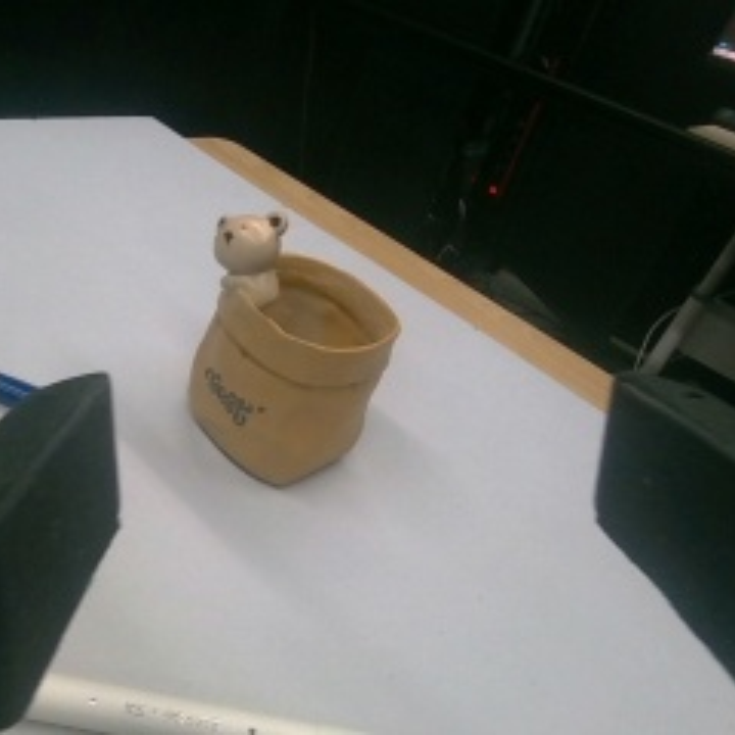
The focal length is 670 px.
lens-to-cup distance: 26.1 cm
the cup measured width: 7.9 cm
